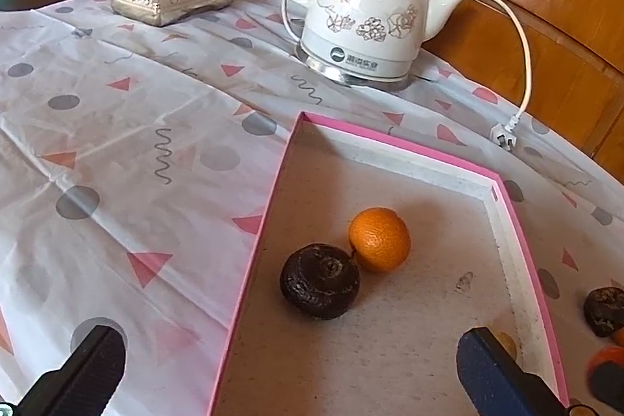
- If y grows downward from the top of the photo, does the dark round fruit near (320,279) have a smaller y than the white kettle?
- No
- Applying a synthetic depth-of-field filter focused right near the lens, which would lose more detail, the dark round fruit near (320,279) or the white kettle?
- The white kettle
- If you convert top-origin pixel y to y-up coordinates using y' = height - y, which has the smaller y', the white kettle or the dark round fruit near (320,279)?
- The dark round fruit
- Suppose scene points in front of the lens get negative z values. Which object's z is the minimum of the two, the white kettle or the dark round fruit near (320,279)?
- The white kettle
